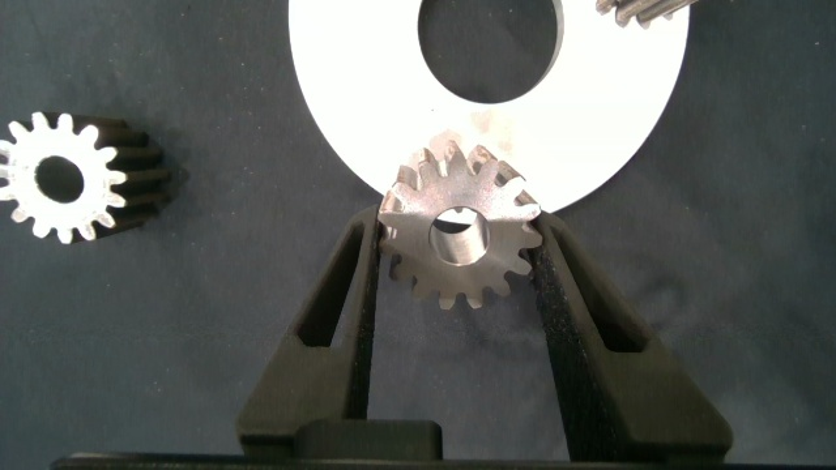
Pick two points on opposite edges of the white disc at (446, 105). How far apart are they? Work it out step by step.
Real size ≈ 12.9 cm
Opposite edges: (308, 105), (664, 105)
Size in pixels = 664 − 308 = 356 px
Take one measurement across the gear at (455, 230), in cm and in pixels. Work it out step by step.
Real size ≈ 3.7 cm
Opposite edges: (413, 279), (510, 168)
Size in pixels = √((510 − 413)² + (279 − 168)²) = 147 px
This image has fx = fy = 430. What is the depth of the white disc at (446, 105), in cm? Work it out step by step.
Distance = focal length × real size ÷ size in pixels = 430 × 12.9 ÷ 356 = 15.6 cm
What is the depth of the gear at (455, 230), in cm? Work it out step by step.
Distance = focal length × real size ÷ size in pixels = 430 × 3.7 ÷ 147 = 10.8 cm
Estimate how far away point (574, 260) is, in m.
0.098
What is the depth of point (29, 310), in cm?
16.8
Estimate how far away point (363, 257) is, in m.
0.098
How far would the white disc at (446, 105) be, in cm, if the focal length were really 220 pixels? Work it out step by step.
Distance = focal length × real size ÷ size in pixels = 220 × 12.9 ÷ 356 = 8.0 cm
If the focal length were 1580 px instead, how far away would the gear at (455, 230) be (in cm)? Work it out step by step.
Distance = focal length × real size ÷ size in pixels = 1580 × 3.7 ÷ 147 = 39.8 cm
